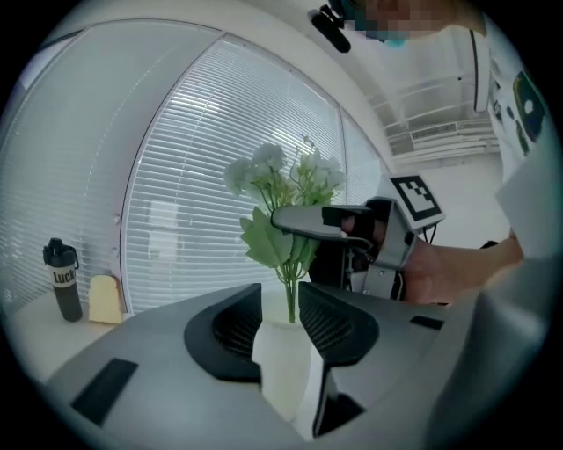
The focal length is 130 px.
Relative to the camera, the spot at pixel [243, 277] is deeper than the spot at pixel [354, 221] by 35.0 cm.
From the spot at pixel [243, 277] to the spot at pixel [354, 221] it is 46.1 cm.
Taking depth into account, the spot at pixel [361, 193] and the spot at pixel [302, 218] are 118.2 cm apart.
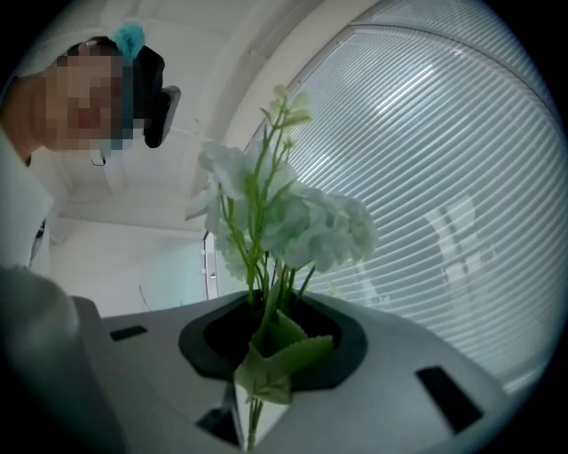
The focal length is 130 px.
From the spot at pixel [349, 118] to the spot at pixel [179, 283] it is 274.1 cm.
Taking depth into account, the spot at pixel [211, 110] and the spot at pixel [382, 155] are 215.1 cm apart.
